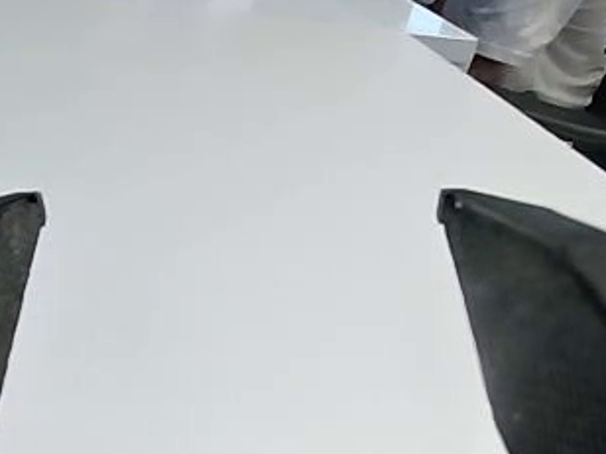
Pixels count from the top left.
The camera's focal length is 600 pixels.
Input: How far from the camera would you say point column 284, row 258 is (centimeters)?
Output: About 23.1 centimeters from the camera.
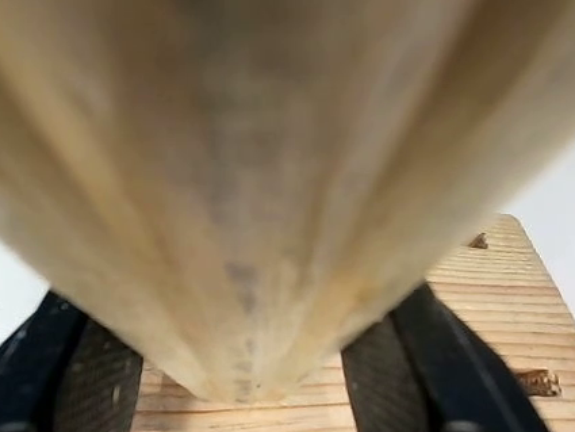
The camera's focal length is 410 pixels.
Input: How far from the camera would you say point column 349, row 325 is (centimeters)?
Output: About 7.2 centimeters from the camera.
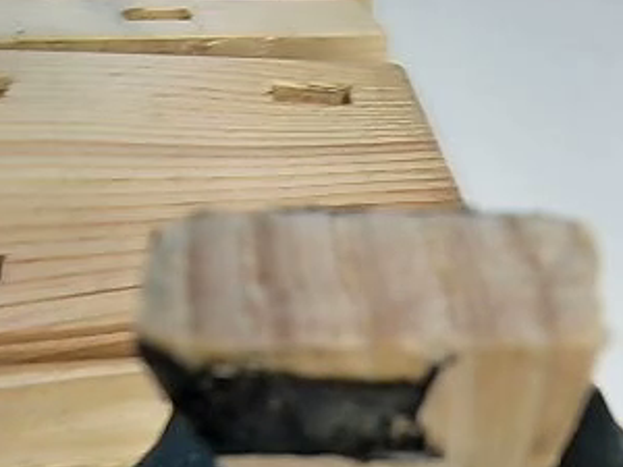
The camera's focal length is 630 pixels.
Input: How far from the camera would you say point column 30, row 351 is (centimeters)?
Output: About 18.0 centimeters from the camera.
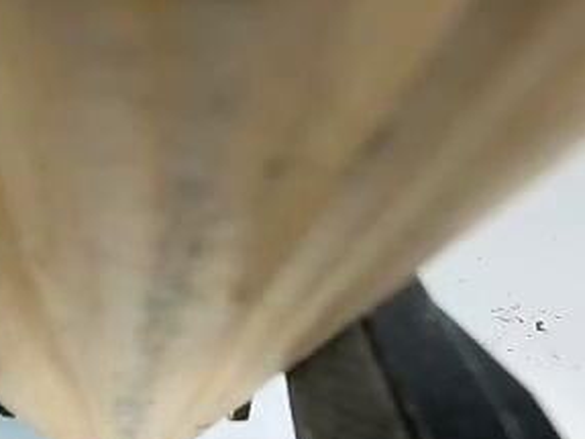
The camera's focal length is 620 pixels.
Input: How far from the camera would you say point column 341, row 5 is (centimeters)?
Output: About 4.3 centimeters from the camera.
